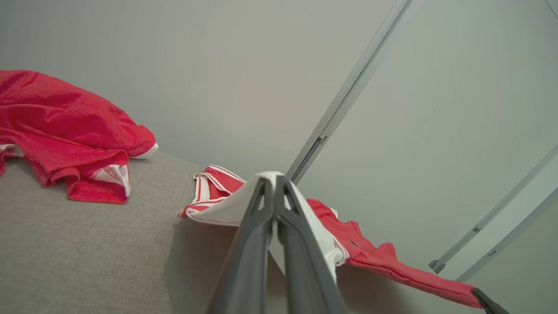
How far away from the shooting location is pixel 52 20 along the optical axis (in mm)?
477

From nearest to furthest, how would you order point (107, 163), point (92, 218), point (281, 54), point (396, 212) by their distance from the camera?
point (92, 218), point (107, 163), point (281, 54), point (396, 212)

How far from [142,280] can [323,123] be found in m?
0.622

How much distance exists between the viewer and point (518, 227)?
0.962 meters

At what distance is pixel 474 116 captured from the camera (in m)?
0.775

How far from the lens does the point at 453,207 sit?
37.84 inches

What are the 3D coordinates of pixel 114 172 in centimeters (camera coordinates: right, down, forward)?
(-18.3, 2.3, 23.7)

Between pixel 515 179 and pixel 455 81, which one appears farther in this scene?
pixel 515 179

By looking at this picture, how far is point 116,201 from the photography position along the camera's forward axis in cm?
23.8

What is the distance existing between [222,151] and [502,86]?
100.8cm

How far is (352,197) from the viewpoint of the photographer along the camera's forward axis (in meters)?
0.861

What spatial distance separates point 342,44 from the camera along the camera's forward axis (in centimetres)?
60.9

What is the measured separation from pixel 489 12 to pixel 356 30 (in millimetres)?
443

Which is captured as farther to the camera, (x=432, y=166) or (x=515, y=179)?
(x=515, y=179)

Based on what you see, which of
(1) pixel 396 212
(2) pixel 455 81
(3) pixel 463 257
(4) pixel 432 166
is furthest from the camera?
(3) pixel 463 257

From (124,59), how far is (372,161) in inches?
32.67

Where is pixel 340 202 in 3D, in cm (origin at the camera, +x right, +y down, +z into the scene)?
(24.6, 20.2, 86.4)

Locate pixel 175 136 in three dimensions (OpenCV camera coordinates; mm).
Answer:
(-310, -47, 647)

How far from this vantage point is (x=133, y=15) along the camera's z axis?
19.82 inches

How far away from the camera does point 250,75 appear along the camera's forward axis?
0.607 metres

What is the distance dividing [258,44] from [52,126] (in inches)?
18.54

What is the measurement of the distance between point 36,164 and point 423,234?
1291mm

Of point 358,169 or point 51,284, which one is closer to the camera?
point 51,284
